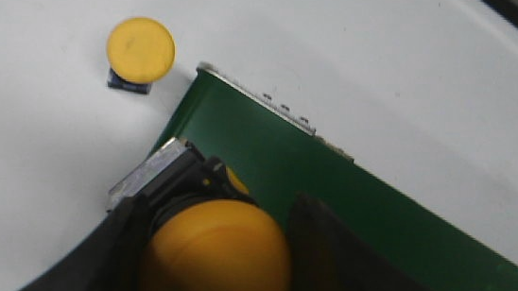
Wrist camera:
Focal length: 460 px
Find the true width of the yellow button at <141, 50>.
0.038 m
